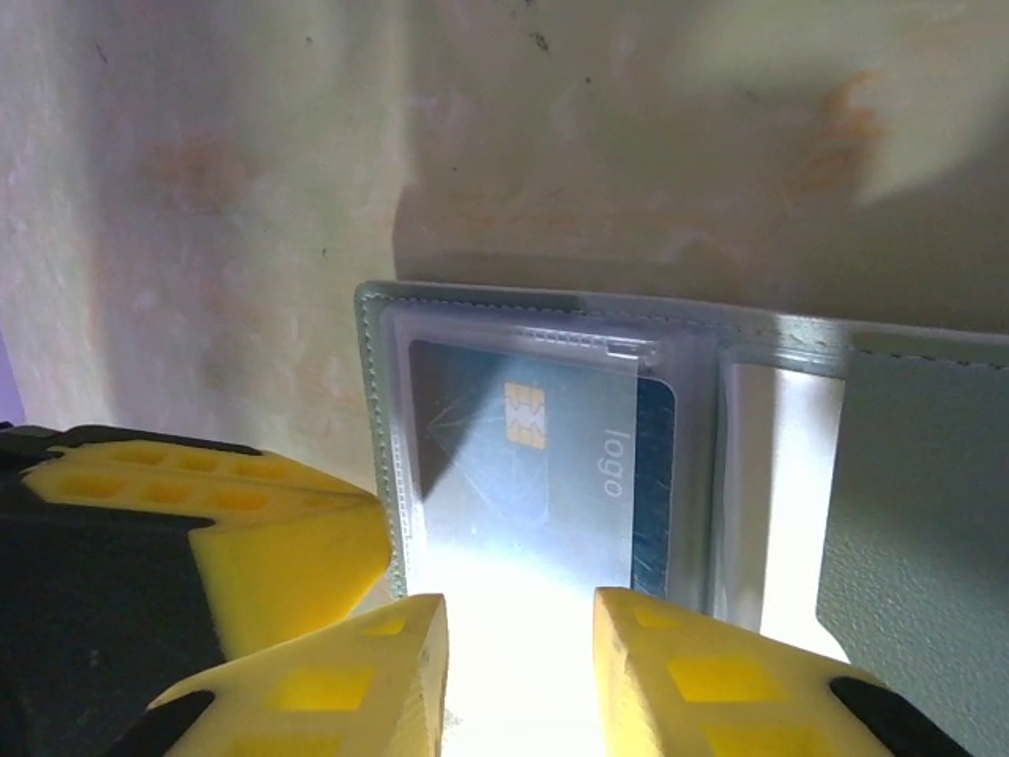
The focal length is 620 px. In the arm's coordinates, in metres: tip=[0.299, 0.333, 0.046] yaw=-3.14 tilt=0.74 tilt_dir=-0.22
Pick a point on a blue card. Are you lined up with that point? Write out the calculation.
Blue card: at (536, 458)
Spot straight below the gripper: (599, 560)
Gap right in the picture ~ -0.014 m
Gap up in the picture ~ 0.016 m
Picture right, in the arm's axes = (cos(yaw), sin(yaw)) = (cos(-3.14), sin(-3.14)) = (-1.000, -0.002)
Picture up, in the arm's axes = (-sin(yaw), cos(yaw)) = (0.002, -1.000)
Move = gap right * picture right + gap up * picture up = -0.014 * (-1.000, -0.002) + 0.016 * (0.002, -1.000) = (0.014, -0.016) m
New position = tip + move = (0.299, 0.333) + (0.014, -0.016) = (0.313, 0.317) m
Distance to move = sqrt(0.014**2 + (-0.016)**2) = 0.021 m
Lined up (within 0.02 m)? 0.021 >= 0.02, so no
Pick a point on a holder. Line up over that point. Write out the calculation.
Holder: at (923, 475)
Spot straight below the gripper: (599, 560)
Gap right in the picture ~ 0.044 m
Gap up in the picture ~ 0.027 m
Picture right, in the arm's axes = (cos(yaw), sin(yaw)) = (cos(-3.14), sin(-3.14)) = (-1.000, -0.002)
Picture up, in the arm's axes = (-sin(yaw), cos(yaw)) = (0.002, -1.000)
Move = gap right * picture right + gap up * picture up = 0.044 * (-1.000, -0.002) + 0.027 * (0.002, -1.000) = (-0.044, -0.027) m
New position = tip + move = (0.299, 0.333) + (-0.044, -0.027) = (0.255, 0.306) m
Distance to move = sqrt((-0.044)**2 + (-0.027)**2) = 0.052 m
Lined up already (within 0.02 m)? 0.052 >= 0.02, so no
